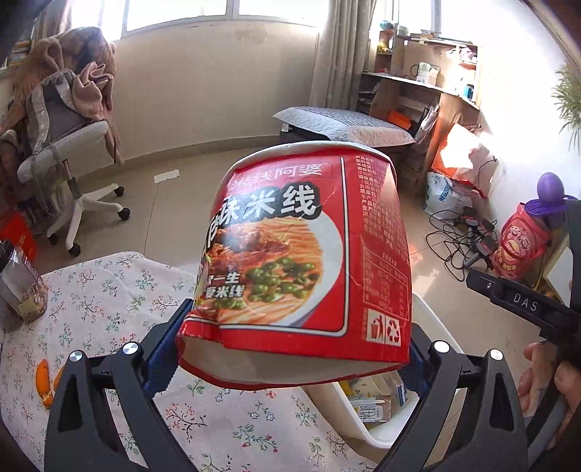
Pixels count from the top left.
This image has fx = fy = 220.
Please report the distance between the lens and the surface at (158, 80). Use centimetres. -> From the look of it, the surface at (158, 80) is 103.2 cm from the camera.
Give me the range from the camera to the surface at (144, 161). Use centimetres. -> The range from the camera to the surface at (144, 161) is 134.3 cm.
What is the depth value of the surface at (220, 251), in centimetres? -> In this image, the depth of the surface at (220, 251) is roughly 7.6 cm.
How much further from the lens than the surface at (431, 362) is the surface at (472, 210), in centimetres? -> In this image, the surface at (472, 210) is behind the surface at (431, 362) by roughly 84.5 cm.
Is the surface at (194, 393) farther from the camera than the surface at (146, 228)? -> no
